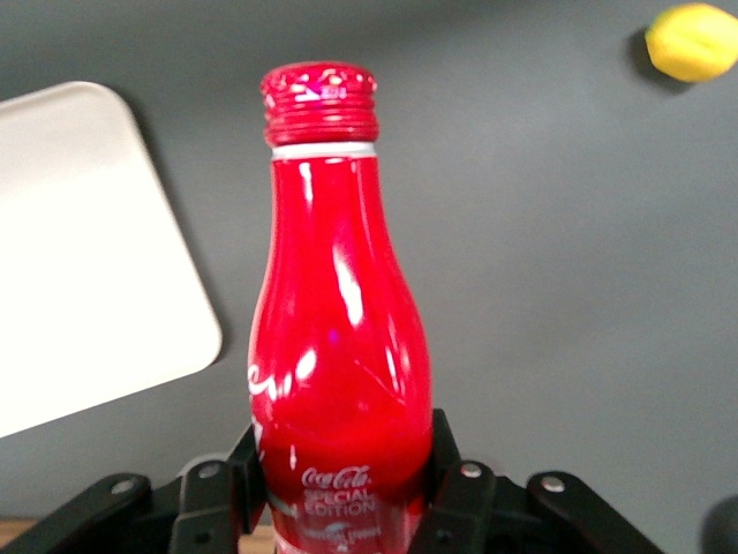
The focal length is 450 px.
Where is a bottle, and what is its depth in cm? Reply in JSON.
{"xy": [339, 364], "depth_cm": 10.4}
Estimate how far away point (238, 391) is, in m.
0.43
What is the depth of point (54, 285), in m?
0.39
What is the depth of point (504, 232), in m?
0.42
